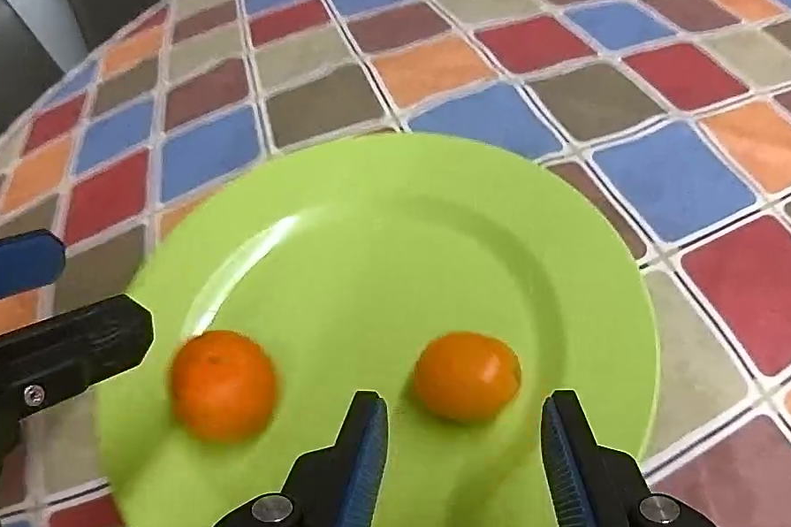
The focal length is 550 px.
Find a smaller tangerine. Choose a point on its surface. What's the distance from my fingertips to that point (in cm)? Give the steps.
Where the fingertips would meet: pixel (468, 409), depth ≈ 12.9 cm
Smaller tangerine: pixel (466, 378), depth ≈ 17.1 cm
Forward = object depth − fingertip depth = 17.1 − 12.9 = 4.2 cm
Right of the fingertips ≈ 0.0 cm
Down from the fingertips ≈ 0.1 cm
Straight-line distance = √(forward² + right² + down²) = √(4.2² + 0.0² + 0.1²) = 4.2 cm
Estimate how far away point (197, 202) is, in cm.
27.3
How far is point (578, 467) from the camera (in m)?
0.089
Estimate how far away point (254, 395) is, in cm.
17.2
